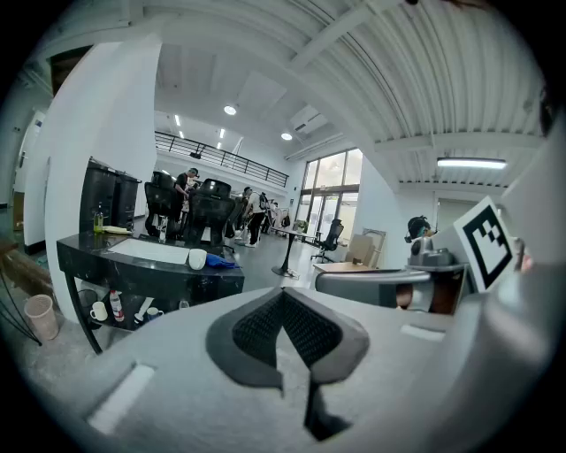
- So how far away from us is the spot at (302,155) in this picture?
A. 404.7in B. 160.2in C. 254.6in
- C
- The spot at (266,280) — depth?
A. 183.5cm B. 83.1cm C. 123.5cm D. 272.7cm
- A
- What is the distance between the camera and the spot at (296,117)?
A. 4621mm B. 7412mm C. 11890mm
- A
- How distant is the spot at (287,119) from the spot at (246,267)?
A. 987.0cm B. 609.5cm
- B
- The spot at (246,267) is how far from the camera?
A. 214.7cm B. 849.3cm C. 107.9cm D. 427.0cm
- A
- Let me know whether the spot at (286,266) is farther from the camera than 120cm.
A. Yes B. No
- A
